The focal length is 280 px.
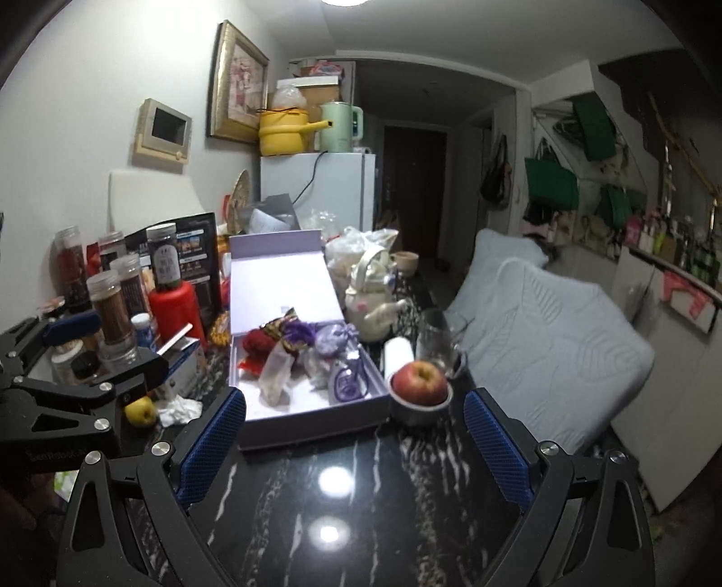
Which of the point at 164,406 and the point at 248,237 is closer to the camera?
the point at 164,406

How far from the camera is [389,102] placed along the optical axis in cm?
250.3

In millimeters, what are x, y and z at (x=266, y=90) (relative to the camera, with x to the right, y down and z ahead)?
(-448, -1089, 1024)

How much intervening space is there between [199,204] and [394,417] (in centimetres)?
80.1

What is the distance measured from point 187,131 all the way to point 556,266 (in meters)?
2.520

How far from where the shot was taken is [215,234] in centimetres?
53.7

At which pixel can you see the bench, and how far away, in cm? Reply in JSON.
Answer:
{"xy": [343, 519], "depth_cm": 24.8}

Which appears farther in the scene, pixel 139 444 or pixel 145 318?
pixel 145 318

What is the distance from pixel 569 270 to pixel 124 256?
2.687 m

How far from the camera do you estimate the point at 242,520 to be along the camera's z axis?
0.230 m

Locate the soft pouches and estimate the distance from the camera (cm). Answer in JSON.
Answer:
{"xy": [330, 343], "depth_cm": 42.7}

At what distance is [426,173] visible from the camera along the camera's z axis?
11.604 ft

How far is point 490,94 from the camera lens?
1636 mm

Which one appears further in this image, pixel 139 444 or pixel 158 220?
pixel 158 220

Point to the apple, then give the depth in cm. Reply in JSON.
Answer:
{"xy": [420, 384], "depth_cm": 35.4}

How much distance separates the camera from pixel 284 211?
0.751 m

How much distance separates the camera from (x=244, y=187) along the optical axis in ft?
2.730

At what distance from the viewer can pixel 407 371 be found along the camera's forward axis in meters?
0.378

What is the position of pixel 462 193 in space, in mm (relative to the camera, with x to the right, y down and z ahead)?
(1379, -1473, 3176)

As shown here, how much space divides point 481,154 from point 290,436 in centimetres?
337.7

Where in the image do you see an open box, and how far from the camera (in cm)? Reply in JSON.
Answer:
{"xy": [312, 416], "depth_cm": 33.7}
